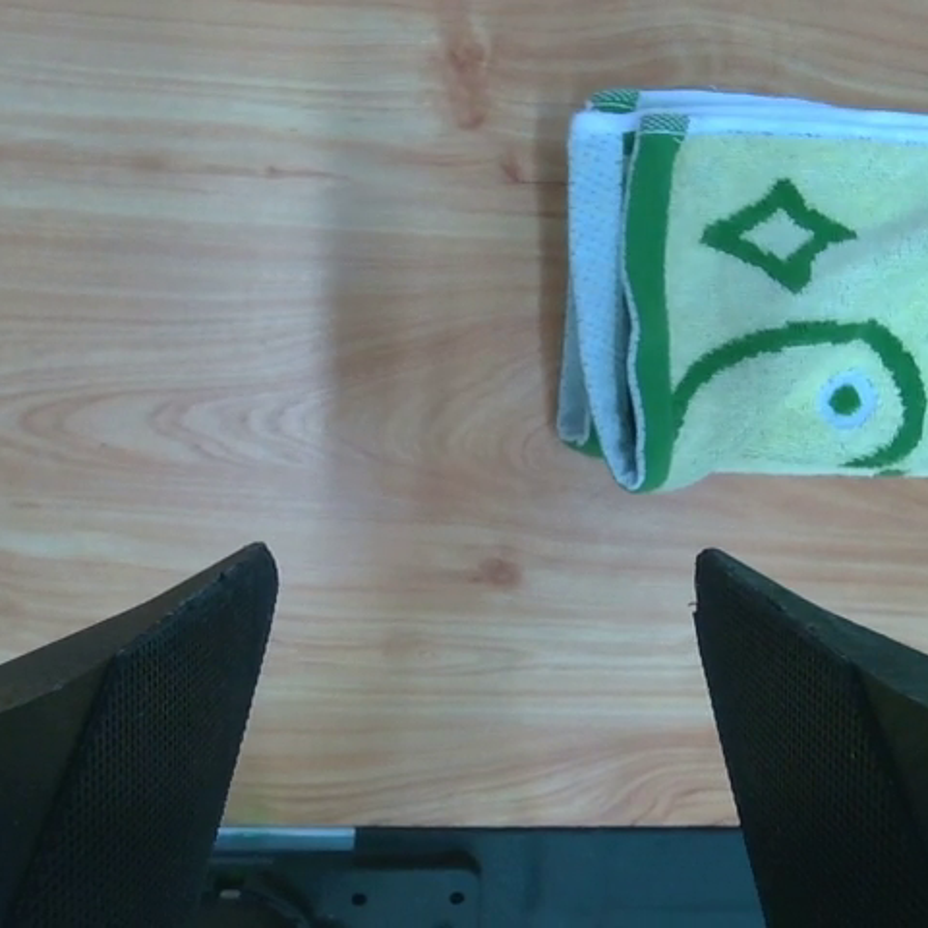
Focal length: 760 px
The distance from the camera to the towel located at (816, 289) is 23.3 centimetres.
